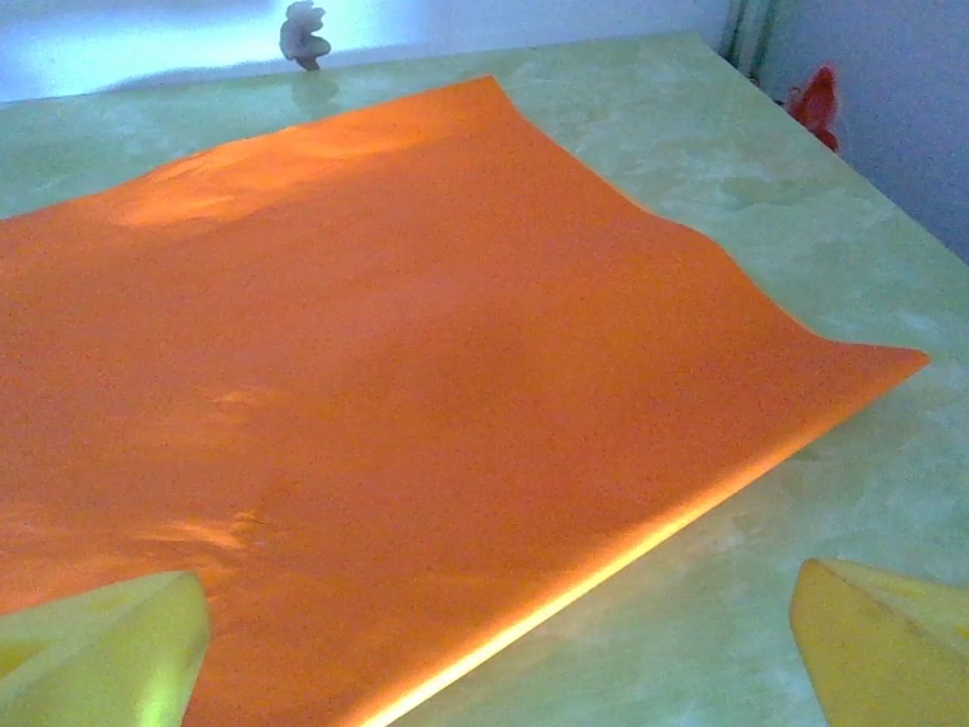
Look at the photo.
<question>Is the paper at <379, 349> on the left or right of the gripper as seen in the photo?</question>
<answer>Left</answer>
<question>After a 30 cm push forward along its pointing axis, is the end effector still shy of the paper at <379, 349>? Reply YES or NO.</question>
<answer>NO</answer>
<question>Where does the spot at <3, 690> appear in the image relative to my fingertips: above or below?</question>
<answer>Below</answer>
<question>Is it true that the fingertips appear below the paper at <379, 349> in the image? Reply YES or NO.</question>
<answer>YES</answer>
